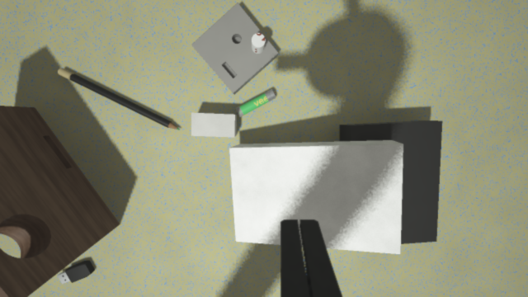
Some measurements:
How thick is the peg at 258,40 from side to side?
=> 0.5 inches
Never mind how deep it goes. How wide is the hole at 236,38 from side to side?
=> 0.4 inches
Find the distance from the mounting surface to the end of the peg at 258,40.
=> 0.8 inches
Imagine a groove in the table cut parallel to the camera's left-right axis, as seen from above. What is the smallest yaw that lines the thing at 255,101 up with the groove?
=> 28°
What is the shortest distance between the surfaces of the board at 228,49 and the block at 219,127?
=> 0.8 inches
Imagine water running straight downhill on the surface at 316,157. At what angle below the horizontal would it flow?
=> 16°
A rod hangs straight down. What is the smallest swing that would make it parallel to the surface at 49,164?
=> 0°
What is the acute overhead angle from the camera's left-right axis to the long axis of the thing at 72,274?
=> 22°
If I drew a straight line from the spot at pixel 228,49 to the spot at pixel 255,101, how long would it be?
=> 2.3 inches
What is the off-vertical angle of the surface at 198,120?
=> 90°
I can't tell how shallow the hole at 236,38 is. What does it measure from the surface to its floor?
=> 0.4 inches
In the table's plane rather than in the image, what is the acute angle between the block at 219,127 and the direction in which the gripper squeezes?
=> 3°
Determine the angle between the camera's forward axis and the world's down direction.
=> 8°
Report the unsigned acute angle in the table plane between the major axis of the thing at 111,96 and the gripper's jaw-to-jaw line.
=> 28°
